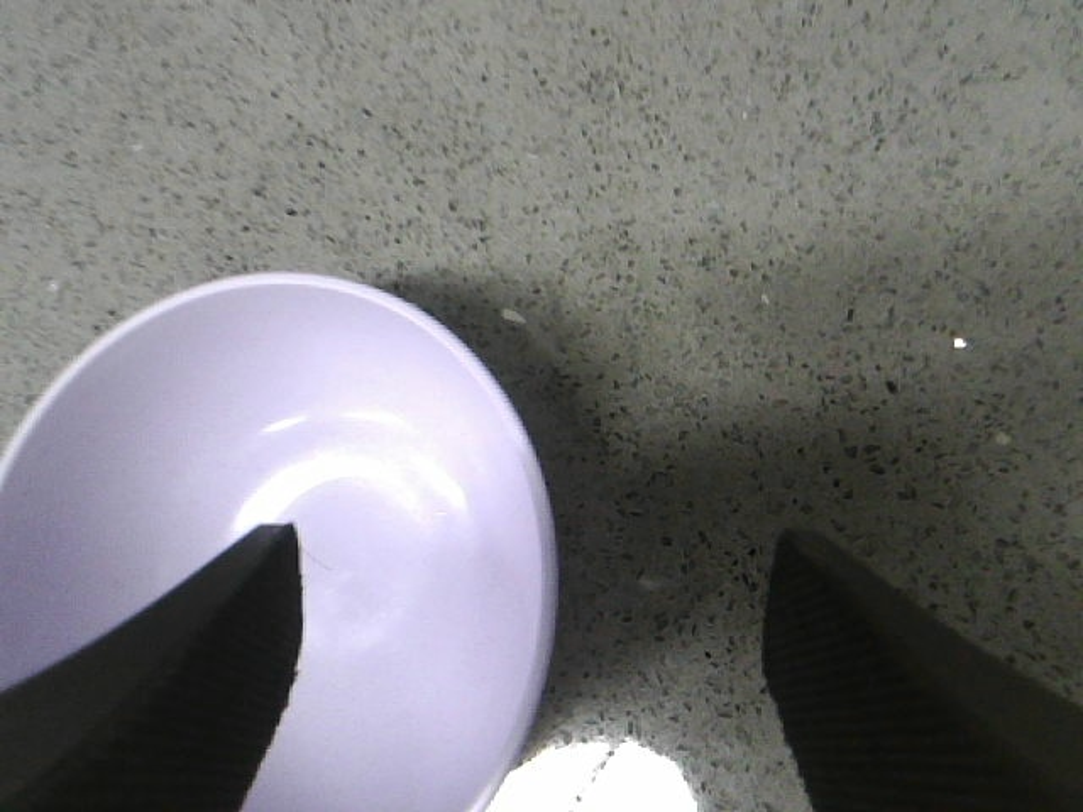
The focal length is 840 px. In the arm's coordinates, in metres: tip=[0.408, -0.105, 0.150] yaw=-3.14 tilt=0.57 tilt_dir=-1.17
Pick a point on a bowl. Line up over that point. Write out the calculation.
Bowl: pixel (264, 398)
Going straight down, the gripper lands at: (623, 552)
Offset right in the picture ≈ -0.091 m
Offset up in the picture ≈ 0.038 m
Picture right, in the arm's axes = (cos(yaw), sin(yaw)) = (cos(-3.14), sin(-3.14)) = (-1.000, -0.002)
Picture up, in the arm's axes = (-sin(yaw), cos(yaw)) = (0.002, -1.000)
Move = offset right × picture right + offset up × picture up = -0.091 × (-1.000, -0.002) + 0.038 × (0.002, -1.000) = (0.091, -0.038) m
Goal = tip + move = (0.408, -0.105) + (0.091, -0.038) = (0.499, -0.143) m
Length of the move = √(0.091² + (-0.038)²) = 0.099 m
Already lined up (within 0.02 m)? 0.099 ≥ 0.02, so no
